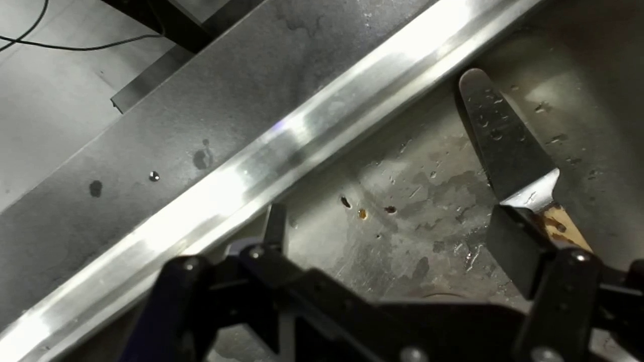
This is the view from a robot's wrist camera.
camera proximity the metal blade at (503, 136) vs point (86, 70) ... metal blade at (503, 136)
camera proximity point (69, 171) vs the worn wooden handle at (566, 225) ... point (69, 171)
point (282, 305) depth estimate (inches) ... 4
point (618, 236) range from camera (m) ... 0.35
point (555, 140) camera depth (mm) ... 335
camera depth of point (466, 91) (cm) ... 32
